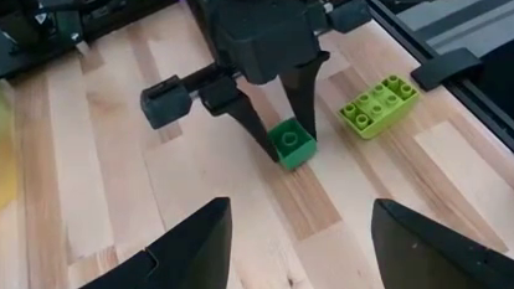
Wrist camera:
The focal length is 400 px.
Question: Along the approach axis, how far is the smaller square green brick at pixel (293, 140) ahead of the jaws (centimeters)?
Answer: 22.8 centimeters

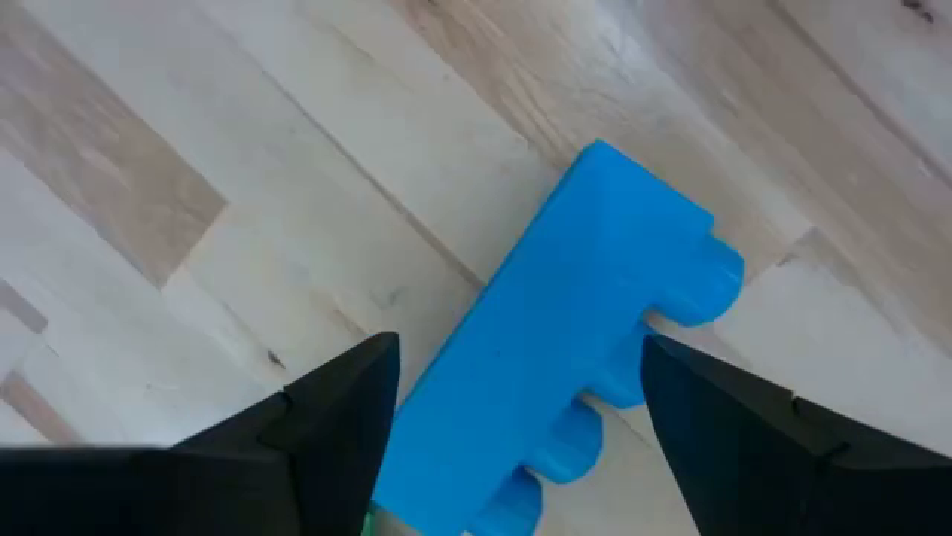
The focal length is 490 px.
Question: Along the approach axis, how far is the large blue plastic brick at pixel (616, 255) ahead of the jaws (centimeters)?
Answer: 2.7 centimeters

